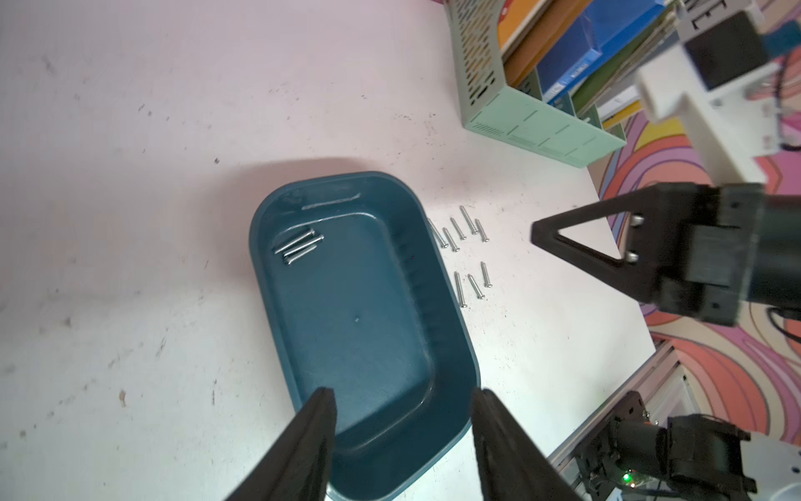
Operator: How wide should I open the fingers to get around the tray seen at [365, 317]? No need to be exact.
Robot: about 164mm
Operator: Range to the tray seen at [365, 317]? No need to be exact.
Robot: about 296mm
